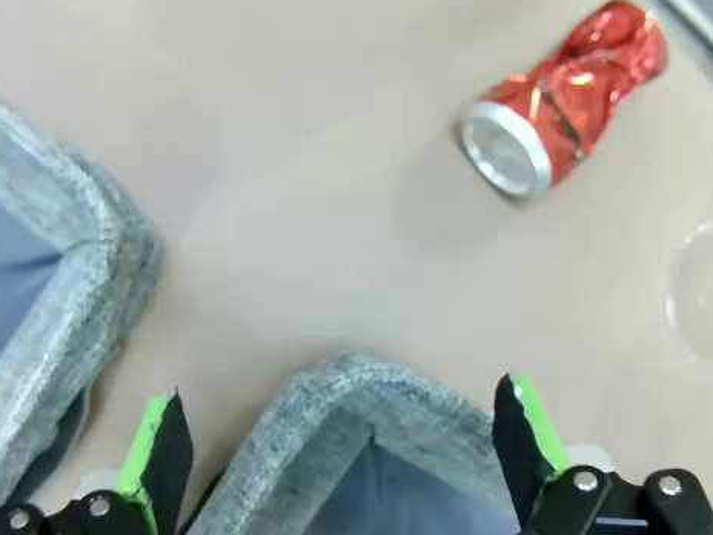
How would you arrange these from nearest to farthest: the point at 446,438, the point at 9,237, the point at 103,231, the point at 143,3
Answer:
the point at 103,231, the point at 446,438, the point at 9,237, the point at 143,3

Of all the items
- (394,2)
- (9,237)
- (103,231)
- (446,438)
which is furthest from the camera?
(394,2)

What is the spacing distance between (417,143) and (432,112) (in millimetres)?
19

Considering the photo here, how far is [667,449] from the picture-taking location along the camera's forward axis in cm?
28.0

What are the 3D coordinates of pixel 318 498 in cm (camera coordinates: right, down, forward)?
(-1.6, 10.1, 23.2)

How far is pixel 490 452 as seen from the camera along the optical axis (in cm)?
19.7

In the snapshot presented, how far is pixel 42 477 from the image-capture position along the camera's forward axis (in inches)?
8.34

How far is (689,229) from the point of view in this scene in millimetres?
297

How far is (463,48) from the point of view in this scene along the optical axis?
0.280 meters

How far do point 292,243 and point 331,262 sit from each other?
0.063ft

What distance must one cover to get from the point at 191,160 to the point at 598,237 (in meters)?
0.211

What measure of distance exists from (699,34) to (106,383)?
1.696 metres

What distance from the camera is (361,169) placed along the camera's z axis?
0.860 ft

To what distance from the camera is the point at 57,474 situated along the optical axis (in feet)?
0.719

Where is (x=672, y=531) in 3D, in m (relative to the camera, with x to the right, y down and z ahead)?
(0.054, 0.045, 0.077)

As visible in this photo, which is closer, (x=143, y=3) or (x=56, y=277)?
(x=56, y=277)

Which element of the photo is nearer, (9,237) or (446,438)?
(446,438)

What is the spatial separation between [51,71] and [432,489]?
272 mm

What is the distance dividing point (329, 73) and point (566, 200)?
0.139 m

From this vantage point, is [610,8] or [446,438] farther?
[610,8]

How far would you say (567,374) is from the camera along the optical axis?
272mm

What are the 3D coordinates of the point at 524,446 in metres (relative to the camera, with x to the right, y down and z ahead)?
(0.037, 0.039, 0.114)

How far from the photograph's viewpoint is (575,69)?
0.241 meters
